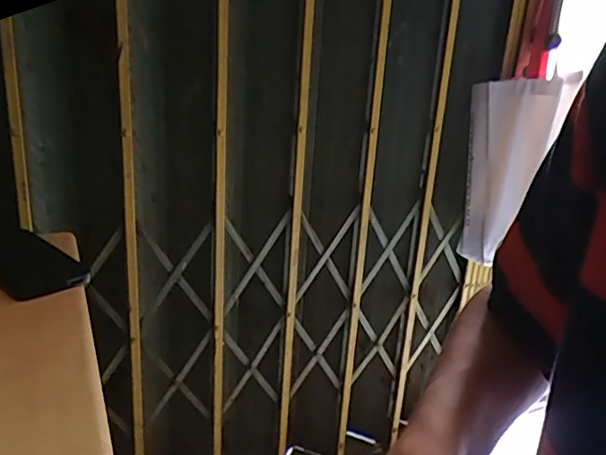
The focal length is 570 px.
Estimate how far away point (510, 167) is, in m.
1.153
